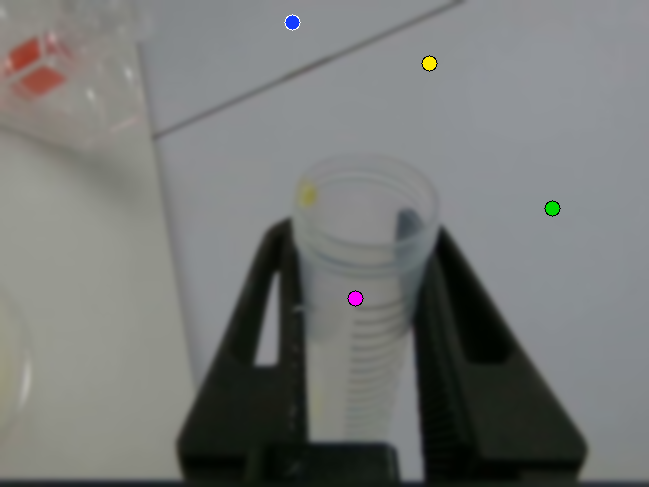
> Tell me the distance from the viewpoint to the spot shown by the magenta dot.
Roughly 5.5in from the viewpoint.
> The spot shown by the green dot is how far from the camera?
Around 13.0in.
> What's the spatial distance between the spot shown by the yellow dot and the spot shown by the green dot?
~6.2in
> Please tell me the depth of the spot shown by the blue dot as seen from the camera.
Depth: 16.6in.
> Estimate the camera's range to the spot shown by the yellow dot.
The spot shown by the yellow dot sits about 14.7in away.
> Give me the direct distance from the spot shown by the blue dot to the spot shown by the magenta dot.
I'd say 14.3in.
